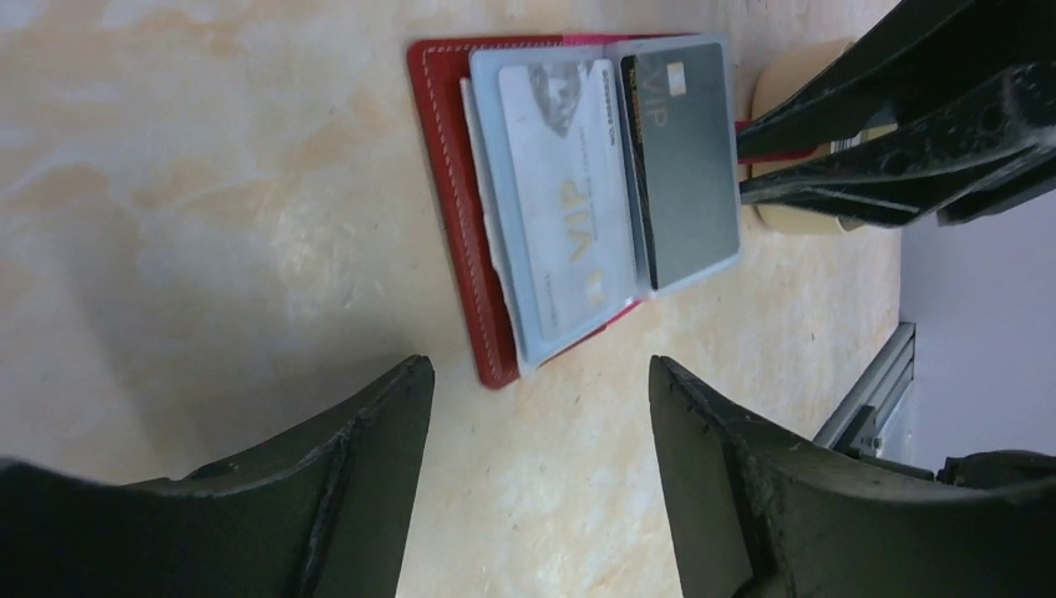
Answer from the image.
distance from camera to the thin pale-printed credit card at [559, 94]? Reply in plain English.
Answer: About 16.9 cm.
Report the longest visible dimension of the thin pale-printed credit card at [559, 94]. Reply in plain English.
Answer: It comes to about 8.6 cm.
